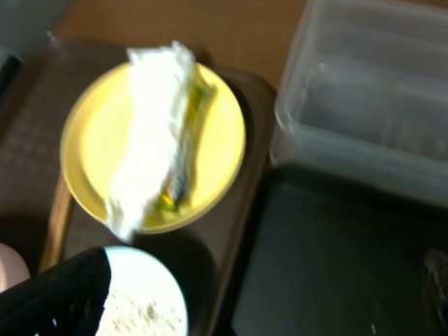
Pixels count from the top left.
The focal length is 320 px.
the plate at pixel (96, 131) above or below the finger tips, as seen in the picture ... above
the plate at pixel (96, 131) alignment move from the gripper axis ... 18 centimetres left, then 4 centimetres down
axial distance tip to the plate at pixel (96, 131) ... 25 centimetres
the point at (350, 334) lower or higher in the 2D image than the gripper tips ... lower
